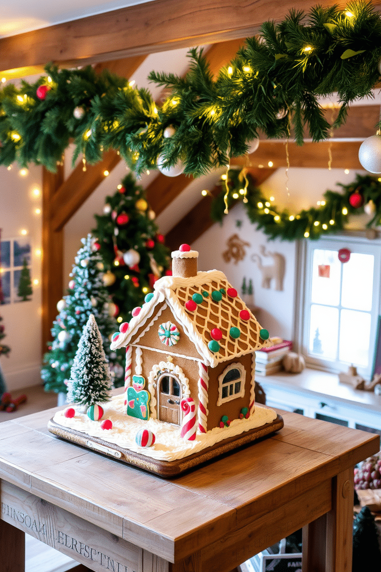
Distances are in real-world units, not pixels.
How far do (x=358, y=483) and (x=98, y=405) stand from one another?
1.64 metres

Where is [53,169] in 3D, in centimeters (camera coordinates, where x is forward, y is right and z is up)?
(367, -77, 66)

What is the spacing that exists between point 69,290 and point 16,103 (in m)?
2.02

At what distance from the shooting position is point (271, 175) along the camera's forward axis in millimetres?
5820

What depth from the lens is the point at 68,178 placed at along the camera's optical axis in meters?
5.58

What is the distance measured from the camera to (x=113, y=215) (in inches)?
198

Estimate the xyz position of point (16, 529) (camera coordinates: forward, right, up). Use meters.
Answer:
(1.99, -0.53, -0.74)

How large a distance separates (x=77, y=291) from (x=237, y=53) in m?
2.76

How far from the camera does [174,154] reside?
8.40ft

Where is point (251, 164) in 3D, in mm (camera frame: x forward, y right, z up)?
(5379, 505, 1004)

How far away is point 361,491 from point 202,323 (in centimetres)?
151

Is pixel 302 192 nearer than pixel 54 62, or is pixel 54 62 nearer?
pixel 54 62

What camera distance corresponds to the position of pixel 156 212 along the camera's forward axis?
594 centimetres

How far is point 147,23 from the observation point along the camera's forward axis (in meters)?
2.98

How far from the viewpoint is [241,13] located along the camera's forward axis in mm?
2608

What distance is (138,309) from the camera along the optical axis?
207cm

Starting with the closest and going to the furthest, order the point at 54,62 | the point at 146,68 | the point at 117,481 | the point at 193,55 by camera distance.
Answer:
the point at 117,481
the point at 193,55
the point at 54,62
the point at 146,68

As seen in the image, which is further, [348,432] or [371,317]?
[371,317]

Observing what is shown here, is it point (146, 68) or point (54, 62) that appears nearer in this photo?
point (54, 62)

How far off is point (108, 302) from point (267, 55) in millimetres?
2927

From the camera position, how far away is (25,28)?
11.6 feet

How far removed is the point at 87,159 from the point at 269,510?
218cm

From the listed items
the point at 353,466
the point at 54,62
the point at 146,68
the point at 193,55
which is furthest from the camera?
the point at 146,68
